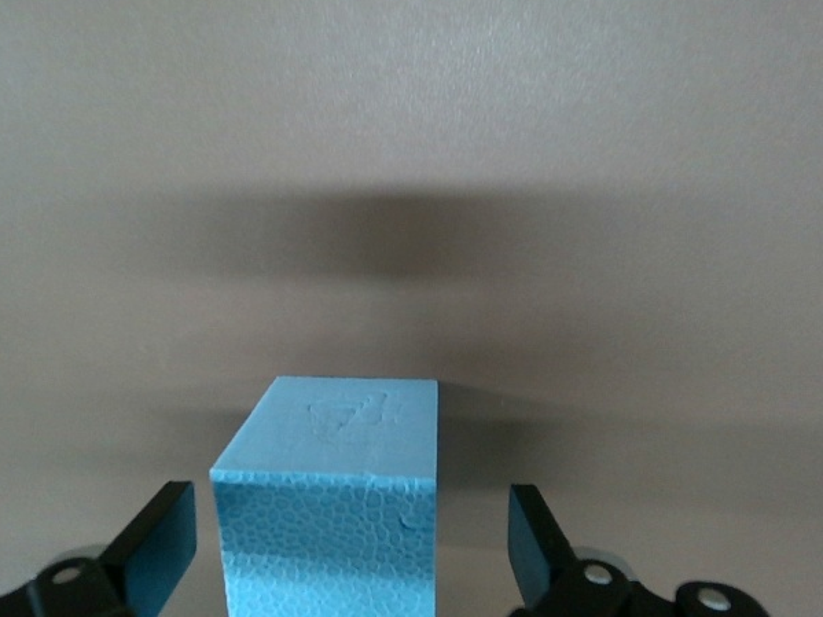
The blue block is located 1.5 inches from the end effector's fingertips.
